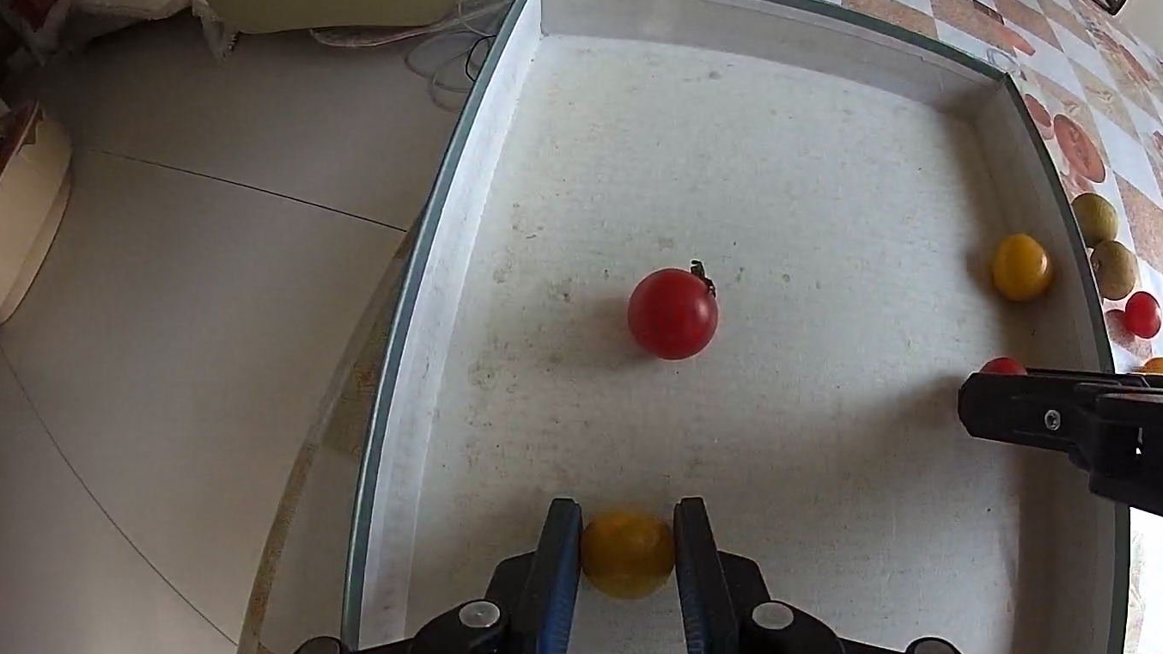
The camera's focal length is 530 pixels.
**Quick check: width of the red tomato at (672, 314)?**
Roughly 2.3 cm.

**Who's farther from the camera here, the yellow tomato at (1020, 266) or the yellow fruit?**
The yellow tomato.

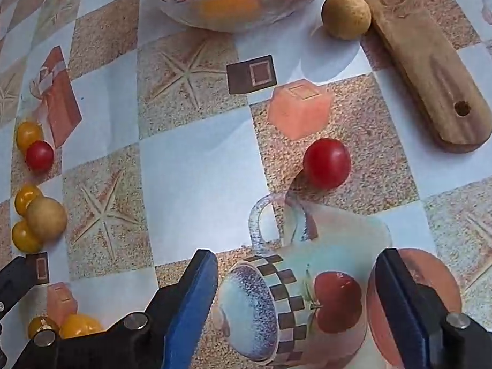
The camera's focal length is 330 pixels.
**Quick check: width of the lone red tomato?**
Roughly 1.9 cm.

